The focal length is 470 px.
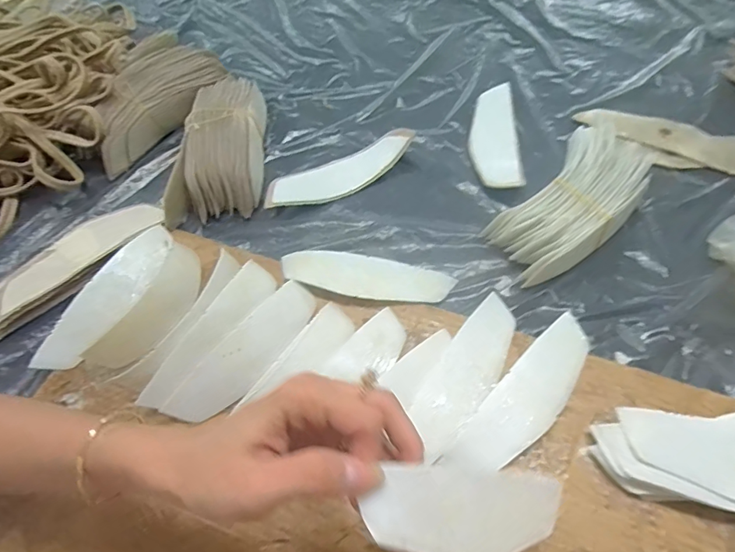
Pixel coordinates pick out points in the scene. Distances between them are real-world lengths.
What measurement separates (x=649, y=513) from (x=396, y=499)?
20.9 cm

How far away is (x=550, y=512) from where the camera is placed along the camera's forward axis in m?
0.280

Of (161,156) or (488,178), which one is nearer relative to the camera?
(488,178)

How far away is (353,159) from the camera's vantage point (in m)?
0.511

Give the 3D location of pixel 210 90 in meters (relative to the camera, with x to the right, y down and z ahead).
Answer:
(-0.179, -0.211, 0.535)

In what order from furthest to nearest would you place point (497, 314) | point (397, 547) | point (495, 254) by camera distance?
point (495, 254)
point (497, 314)
point (397, 547)

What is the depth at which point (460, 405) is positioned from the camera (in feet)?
1.152

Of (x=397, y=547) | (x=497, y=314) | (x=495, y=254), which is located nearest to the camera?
(x=397, y=547)

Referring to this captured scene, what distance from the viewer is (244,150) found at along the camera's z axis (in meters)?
0.478

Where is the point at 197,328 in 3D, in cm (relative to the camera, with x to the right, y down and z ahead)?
(-13.7, 4.2, 37.9)

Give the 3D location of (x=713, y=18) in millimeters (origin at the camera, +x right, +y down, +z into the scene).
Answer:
(449, -334, 611)

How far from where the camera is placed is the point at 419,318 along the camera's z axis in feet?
1.338

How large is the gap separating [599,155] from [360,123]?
0.261 meters

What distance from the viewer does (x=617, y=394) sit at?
1.178ft

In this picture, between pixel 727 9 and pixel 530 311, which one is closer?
pixel 530 311

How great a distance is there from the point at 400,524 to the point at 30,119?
1.846 ft

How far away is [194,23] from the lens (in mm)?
685

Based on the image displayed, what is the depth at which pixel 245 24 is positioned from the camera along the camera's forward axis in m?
0.668

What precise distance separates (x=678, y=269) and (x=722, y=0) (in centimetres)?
46.9

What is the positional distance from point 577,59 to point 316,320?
0.476 m

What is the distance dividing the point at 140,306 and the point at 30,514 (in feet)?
0.533

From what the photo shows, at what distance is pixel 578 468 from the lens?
0.334 metres

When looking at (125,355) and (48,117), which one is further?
(48,117)
